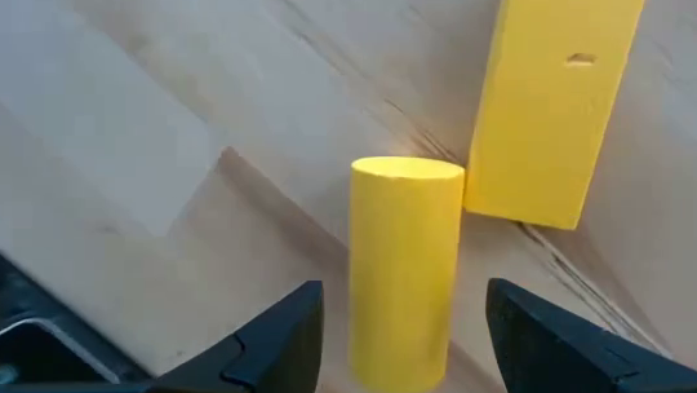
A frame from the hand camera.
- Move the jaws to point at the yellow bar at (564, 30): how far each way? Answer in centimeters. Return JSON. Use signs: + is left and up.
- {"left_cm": -3.3, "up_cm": 6.4}
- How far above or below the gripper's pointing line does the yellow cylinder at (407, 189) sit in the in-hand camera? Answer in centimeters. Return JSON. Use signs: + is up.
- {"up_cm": 3.0}
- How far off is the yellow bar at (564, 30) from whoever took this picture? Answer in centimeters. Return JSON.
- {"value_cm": 9.3}
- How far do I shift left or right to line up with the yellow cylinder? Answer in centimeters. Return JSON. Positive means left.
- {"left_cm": 0.2}
